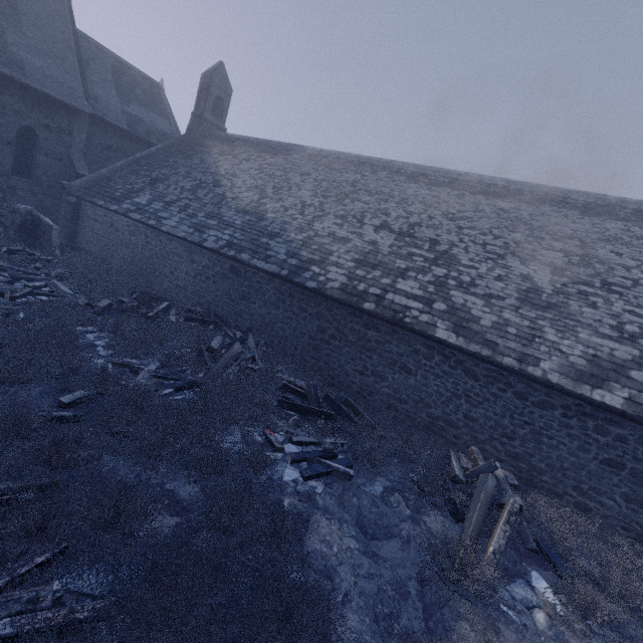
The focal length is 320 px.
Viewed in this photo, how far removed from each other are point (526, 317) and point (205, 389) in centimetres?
833

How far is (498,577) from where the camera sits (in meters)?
4.79

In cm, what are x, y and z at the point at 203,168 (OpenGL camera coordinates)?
(-627, 814, -1708)

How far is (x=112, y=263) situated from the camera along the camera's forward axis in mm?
15531

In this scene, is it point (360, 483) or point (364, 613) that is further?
point (360, 483)

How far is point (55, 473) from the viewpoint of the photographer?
4.08 m

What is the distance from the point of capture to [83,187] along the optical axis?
56.4 ft

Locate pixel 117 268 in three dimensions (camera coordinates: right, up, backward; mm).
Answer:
(-9753, 2516, -15336)

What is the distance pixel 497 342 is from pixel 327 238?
6601 mm

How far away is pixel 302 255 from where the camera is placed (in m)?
11.2

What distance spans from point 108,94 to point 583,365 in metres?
26.7

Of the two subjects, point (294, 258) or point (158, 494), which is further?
point (294, 258)

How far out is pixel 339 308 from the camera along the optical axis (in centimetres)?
984

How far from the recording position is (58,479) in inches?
159

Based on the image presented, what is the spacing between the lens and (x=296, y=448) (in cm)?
664

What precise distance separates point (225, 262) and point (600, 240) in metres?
12.7

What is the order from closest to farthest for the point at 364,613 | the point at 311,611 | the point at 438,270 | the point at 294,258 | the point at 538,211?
the point at 311,611
the point at 364,613
the point at 438,270
the point at 294,258
the point at 538,211

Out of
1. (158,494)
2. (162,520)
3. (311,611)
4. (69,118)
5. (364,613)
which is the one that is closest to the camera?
(311,611)

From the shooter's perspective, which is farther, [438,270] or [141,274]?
[141,274]

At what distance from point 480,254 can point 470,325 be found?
321 cm

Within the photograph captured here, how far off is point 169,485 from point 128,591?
5.09ft

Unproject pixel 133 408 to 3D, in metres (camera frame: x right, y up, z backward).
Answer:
(-3.54, -1.63, -6.04)

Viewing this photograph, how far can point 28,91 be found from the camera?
1562cm
